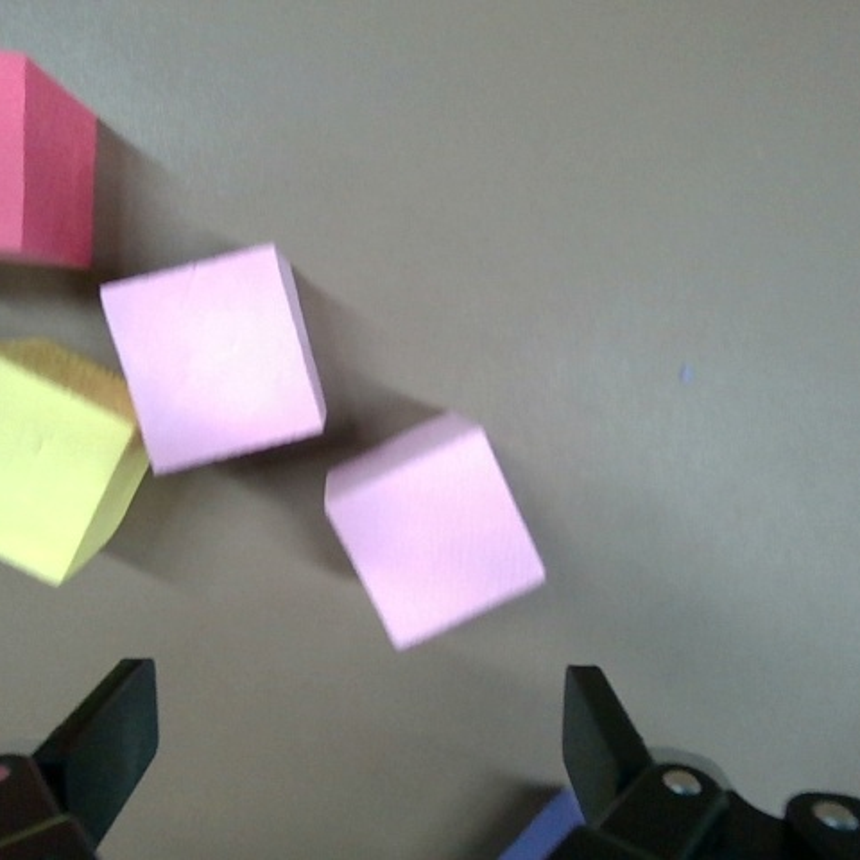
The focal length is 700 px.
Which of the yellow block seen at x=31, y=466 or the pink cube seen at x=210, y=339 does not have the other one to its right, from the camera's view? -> the pink cube
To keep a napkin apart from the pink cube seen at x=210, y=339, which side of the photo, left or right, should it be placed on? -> right
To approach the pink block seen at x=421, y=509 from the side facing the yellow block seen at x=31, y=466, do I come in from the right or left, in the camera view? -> left
